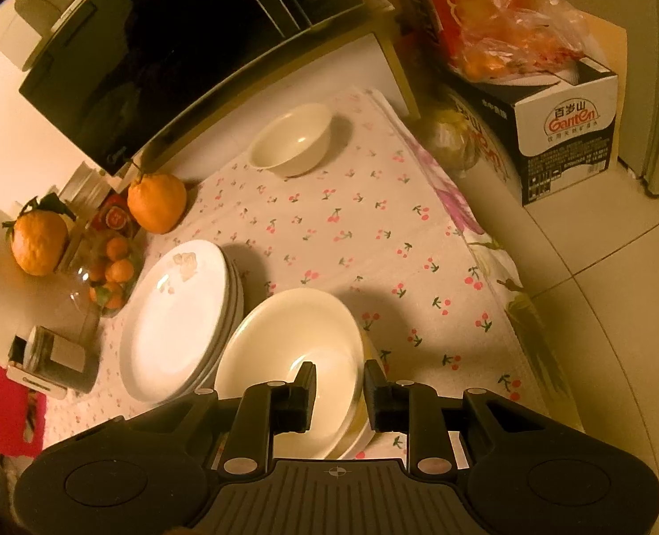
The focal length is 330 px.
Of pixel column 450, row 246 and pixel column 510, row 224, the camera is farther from pixel column 510, row 224.
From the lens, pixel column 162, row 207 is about 44cm away.
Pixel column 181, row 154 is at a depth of 49cm.
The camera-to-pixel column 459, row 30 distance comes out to 45cm.
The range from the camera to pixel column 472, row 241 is 24cm.
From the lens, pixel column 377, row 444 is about 19cm away.
